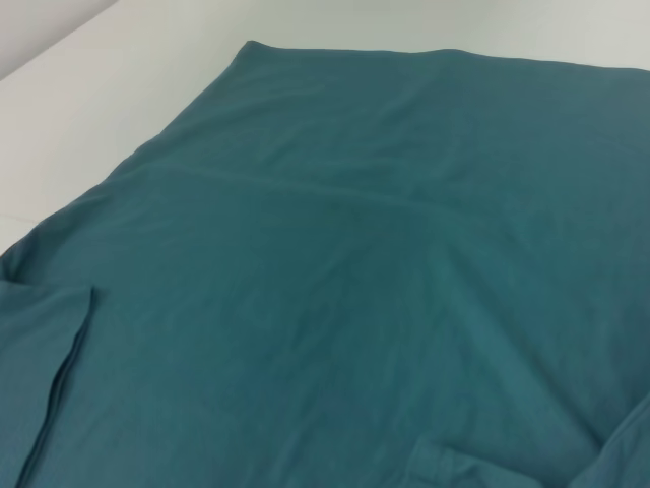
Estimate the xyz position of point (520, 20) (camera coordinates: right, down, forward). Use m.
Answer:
(0.192, -0.228, 0.632)

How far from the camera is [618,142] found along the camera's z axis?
47.2 cm

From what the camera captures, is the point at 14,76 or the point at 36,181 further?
the point at 14,76

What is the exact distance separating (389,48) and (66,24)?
53.2cm

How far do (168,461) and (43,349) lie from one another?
0.145 meters

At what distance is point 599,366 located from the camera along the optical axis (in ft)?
1.109

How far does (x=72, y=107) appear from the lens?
2.349 ft

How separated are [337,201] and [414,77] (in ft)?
0.609

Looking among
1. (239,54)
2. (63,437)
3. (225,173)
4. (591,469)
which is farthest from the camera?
(239,54)

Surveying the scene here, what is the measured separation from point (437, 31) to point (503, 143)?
0.213m

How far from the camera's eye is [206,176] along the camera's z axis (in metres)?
0.544

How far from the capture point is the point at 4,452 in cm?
37.3

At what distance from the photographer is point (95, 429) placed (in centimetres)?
37.1

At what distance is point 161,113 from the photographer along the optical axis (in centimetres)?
65.4

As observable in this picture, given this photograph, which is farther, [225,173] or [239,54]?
[239,54]

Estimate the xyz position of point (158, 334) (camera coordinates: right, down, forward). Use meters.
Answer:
(-0.117, 0.061, 0.417)

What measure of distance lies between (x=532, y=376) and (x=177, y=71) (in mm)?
546

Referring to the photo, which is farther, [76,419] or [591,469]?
[76,419]

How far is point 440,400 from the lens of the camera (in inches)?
13.41

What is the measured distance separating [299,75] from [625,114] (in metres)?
0.315

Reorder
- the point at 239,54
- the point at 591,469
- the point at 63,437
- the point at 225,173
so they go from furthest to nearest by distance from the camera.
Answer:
the point at 239,54
the point at 225,173
the point at 63,437
the point at 591,469

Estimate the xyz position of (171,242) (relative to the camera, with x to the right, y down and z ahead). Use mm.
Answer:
(-127, -2, 488)

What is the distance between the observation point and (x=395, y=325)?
38.5 cm
